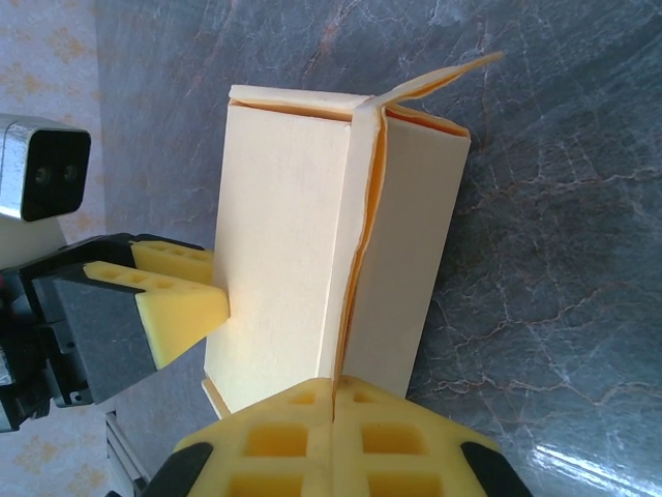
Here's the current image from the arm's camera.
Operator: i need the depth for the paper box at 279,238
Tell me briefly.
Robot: 15.4 cm, roughly.
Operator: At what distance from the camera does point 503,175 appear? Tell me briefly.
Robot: Roughly 12.7 cm from the viewpoint.
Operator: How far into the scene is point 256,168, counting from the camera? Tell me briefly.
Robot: 16.4 cm from the camera.
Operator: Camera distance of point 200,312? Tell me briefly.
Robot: Estimated at 17.6 cm.
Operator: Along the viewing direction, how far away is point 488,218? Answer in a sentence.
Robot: That's 13.2 cm.
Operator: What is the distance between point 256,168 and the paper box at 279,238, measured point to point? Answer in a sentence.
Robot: It's about 3.2 cm.
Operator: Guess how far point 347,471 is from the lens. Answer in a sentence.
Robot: That's 5.7 cm.
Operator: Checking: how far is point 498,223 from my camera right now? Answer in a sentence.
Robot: It's roughly 12.9 cm from the lens.
